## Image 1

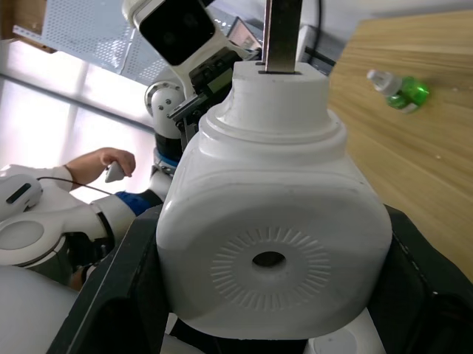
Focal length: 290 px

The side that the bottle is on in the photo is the right.
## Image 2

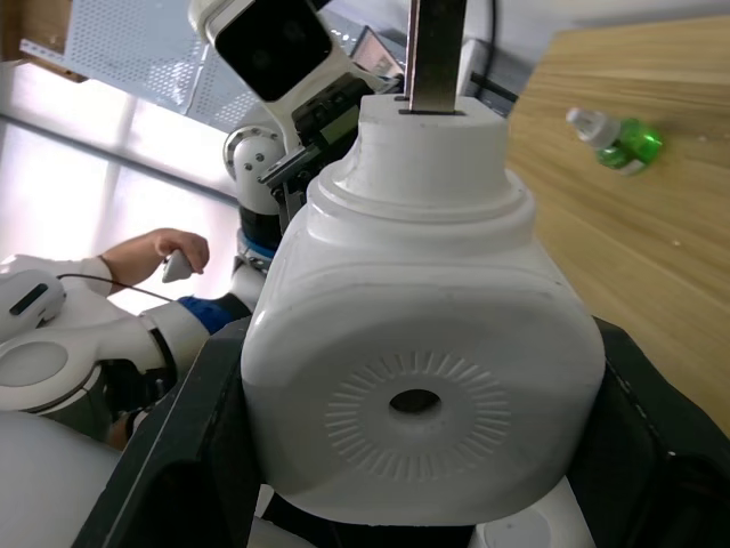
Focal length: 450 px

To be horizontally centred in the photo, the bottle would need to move left.
